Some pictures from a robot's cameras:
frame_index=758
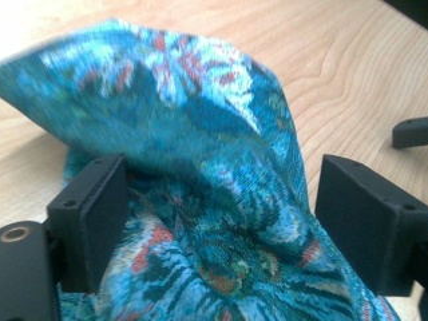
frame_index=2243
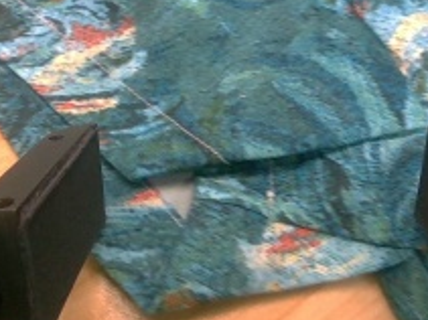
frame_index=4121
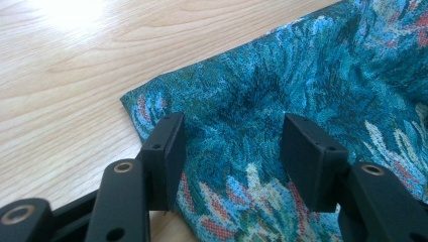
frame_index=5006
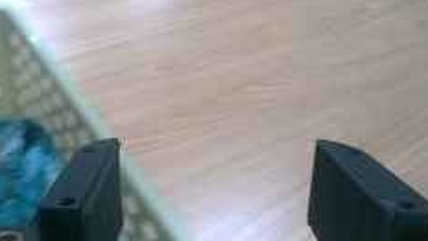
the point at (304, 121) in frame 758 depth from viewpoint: 21.9 cm
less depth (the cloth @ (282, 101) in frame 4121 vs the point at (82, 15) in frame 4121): The cloth @ (282, 101) in frame 4121
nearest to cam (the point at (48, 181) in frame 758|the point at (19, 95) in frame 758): The point at (19, 95) in frame 758
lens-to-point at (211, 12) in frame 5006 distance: 45.0 cm
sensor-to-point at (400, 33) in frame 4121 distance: 12.6 cm
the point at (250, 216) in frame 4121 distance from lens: 8.4 cm
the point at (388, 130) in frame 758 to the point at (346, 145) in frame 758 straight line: 4.9 cm
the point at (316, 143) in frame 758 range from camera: 21.1 cm
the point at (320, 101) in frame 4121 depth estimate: 11.9 cm
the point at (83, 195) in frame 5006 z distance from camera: 7.4 cm
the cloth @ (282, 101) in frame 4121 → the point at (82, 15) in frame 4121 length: 13.7 cm
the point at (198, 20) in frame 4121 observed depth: 15.5 cm
